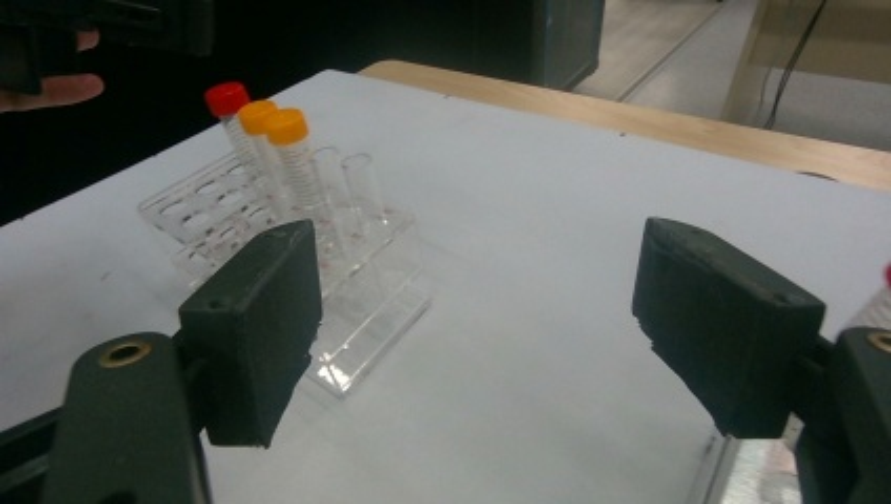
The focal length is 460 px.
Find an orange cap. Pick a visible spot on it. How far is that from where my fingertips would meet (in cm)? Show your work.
Where the fingertips would meet: at (481, 278), depth: about 11.2 cm
Orange cap: at (286, 127), depth: about 22.6 cm
Ahead = object depth - fingertip depth = 22.6 - 11.2 = 11.4 cm
Right of the fingertips: about -8.7 cm
Down from the fingertips: about -6.8 cm
Distance = sqrt(ahead^2 + right^2 + down^2) = sqrt(11.4^2 + (-8.7)^2 + (-6.8)^2) = 15.9 cm
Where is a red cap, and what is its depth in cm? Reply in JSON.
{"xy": [228, 97], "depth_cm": 24.6}
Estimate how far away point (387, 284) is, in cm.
25.8
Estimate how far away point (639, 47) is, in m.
2.400
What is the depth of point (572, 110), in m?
0.505
